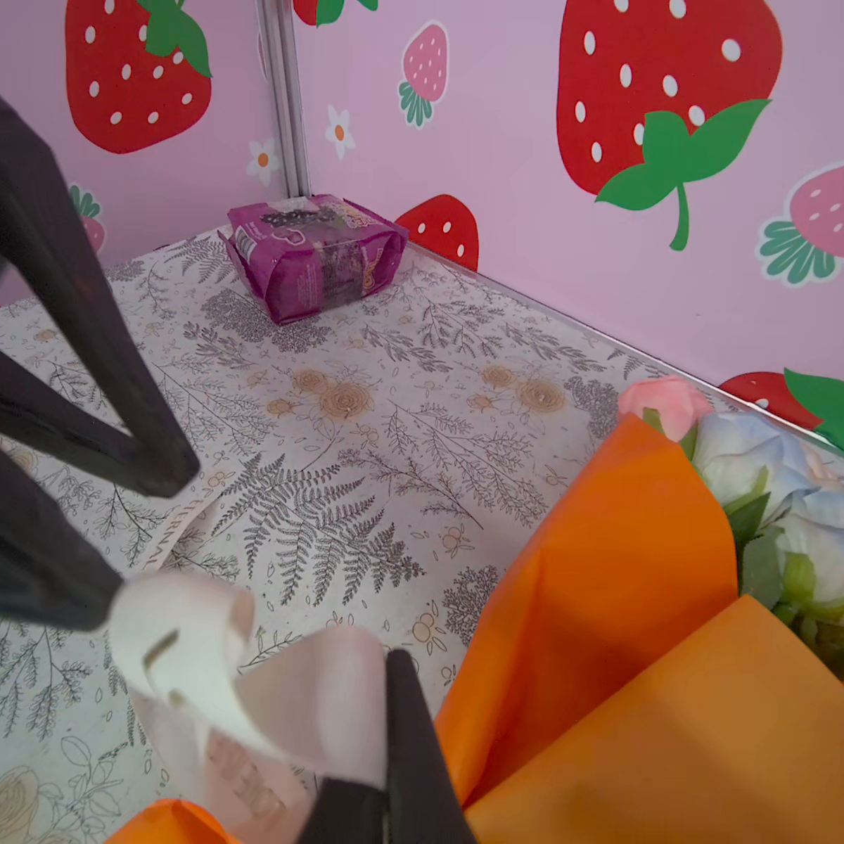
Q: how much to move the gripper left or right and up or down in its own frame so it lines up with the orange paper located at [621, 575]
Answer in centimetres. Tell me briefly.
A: It's 11.5 centimetres to the right and 8.0 centimetres down.
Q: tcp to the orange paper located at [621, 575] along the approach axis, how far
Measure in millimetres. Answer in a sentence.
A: Only counting the approach direction, the orange paper located at [621, 575] is forward of the fingertip plane by 106 millimetres.
